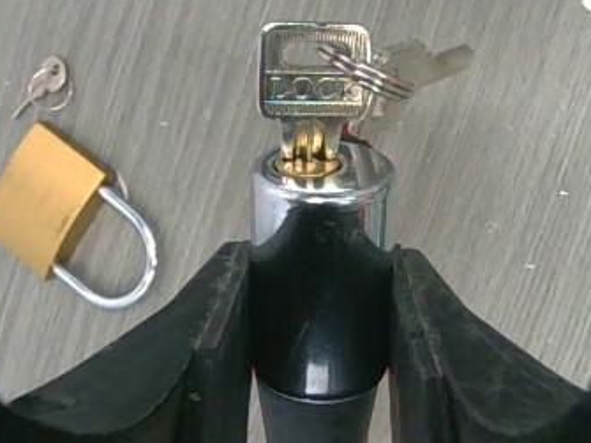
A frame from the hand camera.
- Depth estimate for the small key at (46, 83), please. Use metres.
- The small key at (46, 83) appears at a camera distance of 0.407 metres.
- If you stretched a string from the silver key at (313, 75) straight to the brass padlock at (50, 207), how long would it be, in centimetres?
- The actual distance between the silver key at (313, 75) and the brass padlock at (50, 207) is close to 29.9 centimetres.
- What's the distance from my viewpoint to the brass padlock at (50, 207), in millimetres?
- The camera is separated from the brass padlock at (50, 207) by 392 millimetres.
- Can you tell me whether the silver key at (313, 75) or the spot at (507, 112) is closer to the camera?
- In the comparison between the silver key at (313, 75) and the spot at (507, 112), the closer to the camera is the silver key at (313, 75).
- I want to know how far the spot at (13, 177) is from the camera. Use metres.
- The depth of the spot at (13, 177) is 0.398 metres.
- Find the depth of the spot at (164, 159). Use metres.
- The spot at (164, 159) lies at roughly 0.388 metres from the camera.
